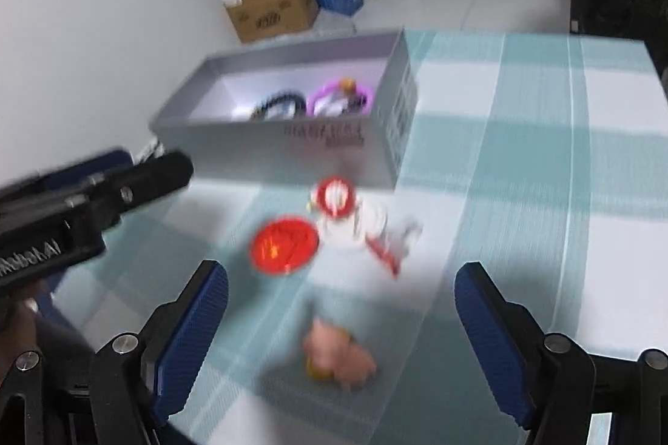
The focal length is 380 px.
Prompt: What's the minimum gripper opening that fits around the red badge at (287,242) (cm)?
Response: approximately 4.2cm

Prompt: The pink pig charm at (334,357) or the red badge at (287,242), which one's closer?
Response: the pink pig charm

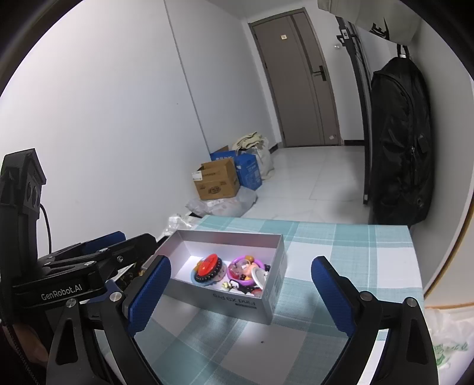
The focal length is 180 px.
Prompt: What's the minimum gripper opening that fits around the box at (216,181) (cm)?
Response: approximately 28.9cm

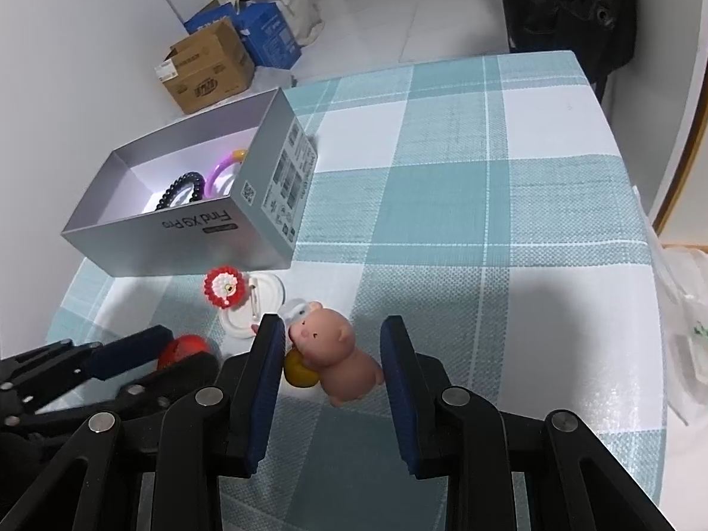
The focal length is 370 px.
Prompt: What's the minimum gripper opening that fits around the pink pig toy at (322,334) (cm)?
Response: approximately 1.8cm

